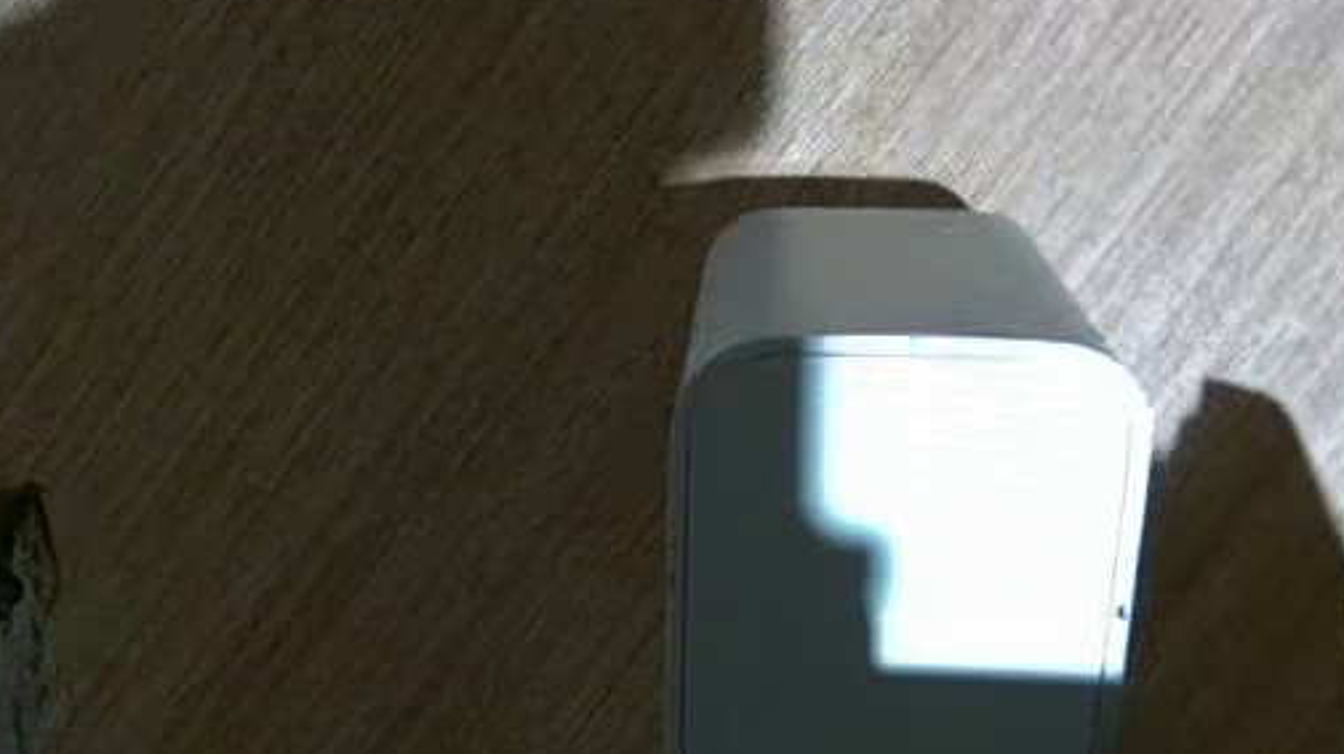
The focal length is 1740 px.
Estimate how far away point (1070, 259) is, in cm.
15.5
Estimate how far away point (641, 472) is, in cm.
15.9
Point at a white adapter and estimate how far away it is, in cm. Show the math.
Position in the image: (905, 408)
Edges: (671, 654), (1124, 669)
Apparent size = sqrt((1124 - 671)^2 + (669 - 654)^2) = 453 px
Actual size ≈ 2.7 cm
Distance from the camera = focal length * actual size / apparent size = 1740 * 2.7 / 453 = 10.4 cm
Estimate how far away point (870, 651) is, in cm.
10.4
